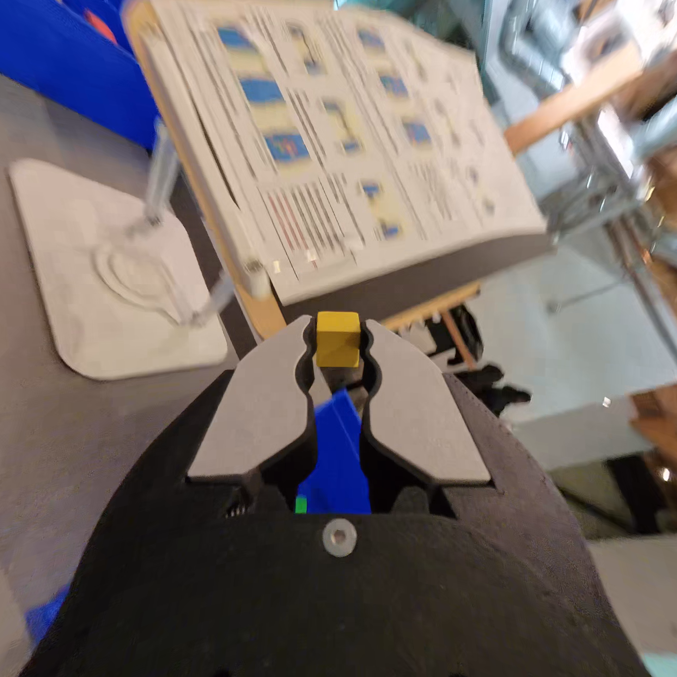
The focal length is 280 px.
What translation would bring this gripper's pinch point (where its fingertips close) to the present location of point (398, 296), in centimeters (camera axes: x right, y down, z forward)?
(5.0, -2.8, 9.5)

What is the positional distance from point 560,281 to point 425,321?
3.33 m

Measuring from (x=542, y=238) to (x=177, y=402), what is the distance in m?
0.48

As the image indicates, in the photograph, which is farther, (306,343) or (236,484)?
(306,343)

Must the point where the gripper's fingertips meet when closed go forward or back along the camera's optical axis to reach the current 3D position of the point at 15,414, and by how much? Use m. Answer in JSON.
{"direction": "forward", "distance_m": 0.048}

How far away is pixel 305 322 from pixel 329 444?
1.040ft

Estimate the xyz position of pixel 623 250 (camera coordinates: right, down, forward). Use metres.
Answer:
(3.209, -0.995, 3.201)

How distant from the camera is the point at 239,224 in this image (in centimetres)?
19.0

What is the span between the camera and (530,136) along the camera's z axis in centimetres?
208.5

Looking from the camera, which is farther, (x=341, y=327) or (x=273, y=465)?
(x=341, y=327)

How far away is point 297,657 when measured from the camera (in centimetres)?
3.8

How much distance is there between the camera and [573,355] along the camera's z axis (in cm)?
375.7

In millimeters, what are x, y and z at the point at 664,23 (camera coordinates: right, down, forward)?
(2030, -1965, 1769)

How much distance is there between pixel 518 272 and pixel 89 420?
181.39 inches

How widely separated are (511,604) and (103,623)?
6.0cm

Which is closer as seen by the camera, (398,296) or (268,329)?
(268,329)

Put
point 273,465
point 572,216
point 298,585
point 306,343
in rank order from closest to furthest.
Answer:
point 298,585 → point 273,465 → point 306,343 → point 572,216

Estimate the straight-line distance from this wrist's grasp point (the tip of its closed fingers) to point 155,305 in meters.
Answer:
0.26

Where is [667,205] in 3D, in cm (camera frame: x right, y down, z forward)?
(323.4, -130.6, 279.3)

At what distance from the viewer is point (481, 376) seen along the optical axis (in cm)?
378.3

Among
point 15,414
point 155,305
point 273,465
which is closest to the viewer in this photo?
point 273,465

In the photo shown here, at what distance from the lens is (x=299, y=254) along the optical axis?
0.727ft

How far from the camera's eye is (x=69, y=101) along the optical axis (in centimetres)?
32.1

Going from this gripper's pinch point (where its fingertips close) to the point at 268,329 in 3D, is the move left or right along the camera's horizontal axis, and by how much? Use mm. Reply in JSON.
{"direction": "left", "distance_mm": 51}

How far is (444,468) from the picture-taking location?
0.216 ft

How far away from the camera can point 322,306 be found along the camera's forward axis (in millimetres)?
218

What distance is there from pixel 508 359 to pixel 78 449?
4.63m
